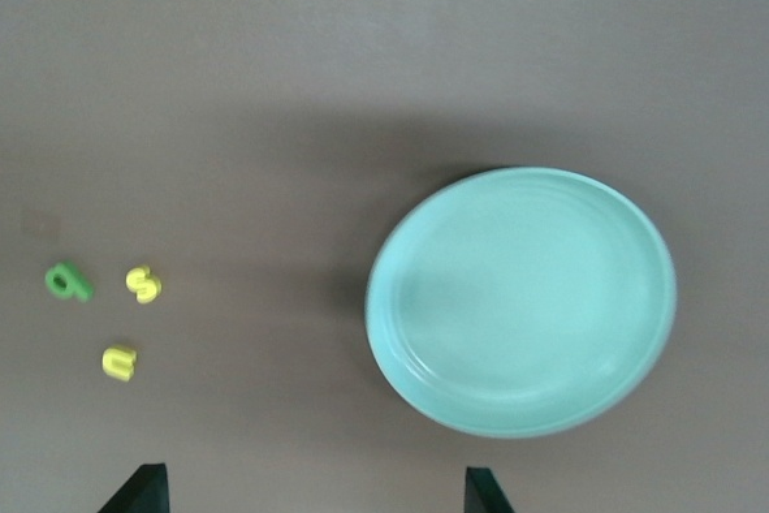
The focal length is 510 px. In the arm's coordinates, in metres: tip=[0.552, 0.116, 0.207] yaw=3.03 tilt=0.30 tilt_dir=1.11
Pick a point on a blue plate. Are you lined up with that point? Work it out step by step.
Blue plate: at (522, 292)
Where the gripper would land: (368, 263)
Gap right in the picture: about 0.108 m
Gap up in the picture: about -0.016 m
Picture right, in the arm's axes = (cos(yaw), sin(yaw)) = (cos(3.03), sin(3.03)) = (-0.994, 0.111)
Picture up, in the arm's axes = (-sin(yaw), cos(yaw)) = (-0.111, -0.994)
Move = gap right * picture right + gap up * picture up = 0.108 * (-0.994, 0.111) + (-0.016) * (-0.111, -0.994) = (-0.106, 0.028) m
Target = tip + move = (0.552, 0.116) + (-0.106, 0.028) = (0.446, 0.144) m
Length of the move = sqrt((-0.106)^2 + 0.028^2) = 0.110 m
Lined up (within 0.02 m)? 0.110 >= 0.02, so no
